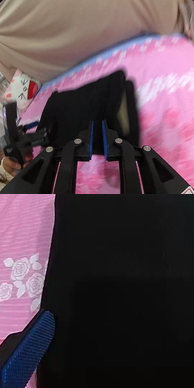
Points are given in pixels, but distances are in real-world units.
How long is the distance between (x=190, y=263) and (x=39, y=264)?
13.9 cm

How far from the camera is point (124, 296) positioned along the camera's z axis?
0.129 m

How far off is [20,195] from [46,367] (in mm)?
242

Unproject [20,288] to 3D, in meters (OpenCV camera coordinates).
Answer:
(-0.072, 0.000, 0.201)

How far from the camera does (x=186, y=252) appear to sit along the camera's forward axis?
0.427ft

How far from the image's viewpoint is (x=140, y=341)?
0.118 metres

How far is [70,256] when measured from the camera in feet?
0.491

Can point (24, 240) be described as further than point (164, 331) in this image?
Yes

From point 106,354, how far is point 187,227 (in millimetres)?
98

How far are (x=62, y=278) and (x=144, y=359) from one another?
2.87 inches

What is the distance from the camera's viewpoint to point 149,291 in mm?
126

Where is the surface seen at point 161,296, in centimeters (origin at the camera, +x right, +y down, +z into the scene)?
(3.7, 0.4, 12.4)

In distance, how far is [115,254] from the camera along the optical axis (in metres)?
0.141

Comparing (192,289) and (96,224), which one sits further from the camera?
(96,224)

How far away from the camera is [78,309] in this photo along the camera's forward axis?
0.134 meters

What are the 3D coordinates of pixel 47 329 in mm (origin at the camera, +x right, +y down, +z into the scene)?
(-28, 21, 119)

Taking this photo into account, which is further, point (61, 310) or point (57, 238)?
point (57, 238)

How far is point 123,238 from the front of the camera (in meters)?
0.144

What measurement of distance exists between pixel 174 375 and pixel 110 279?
0.068 meters

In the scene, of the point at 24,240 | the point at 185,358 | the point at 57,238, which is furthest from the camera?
the point at 24,240

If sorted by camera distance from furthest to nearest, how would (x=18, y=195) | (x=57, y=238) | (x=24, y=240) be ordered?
1. (x=18, y=195)
2. (x=24, y=240)
3. (x=57, y=238)

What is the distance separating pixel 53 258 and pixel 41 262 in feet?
0.189

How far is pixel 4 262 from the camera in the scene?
0.223 m
